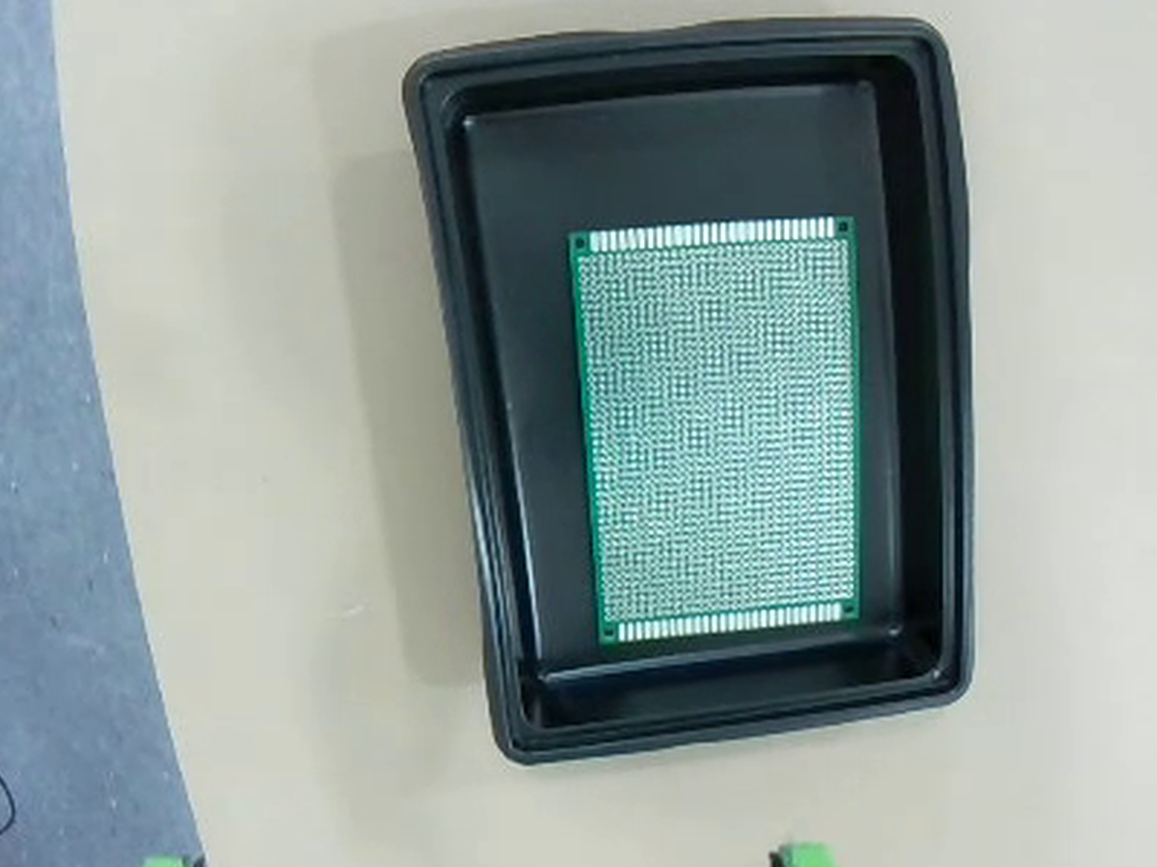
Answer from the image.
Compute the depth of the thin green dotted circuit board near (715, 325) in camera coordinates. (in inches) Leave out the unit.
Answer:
11.0
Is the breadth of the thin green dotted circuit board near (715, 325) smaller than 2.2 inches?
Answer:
No
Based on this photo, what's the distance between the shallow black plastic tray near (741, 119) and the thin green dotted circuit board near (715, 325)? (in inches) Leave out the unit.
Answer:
2.3
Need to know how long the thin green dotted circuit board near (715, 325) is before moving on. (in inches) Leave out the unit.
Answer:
4.7
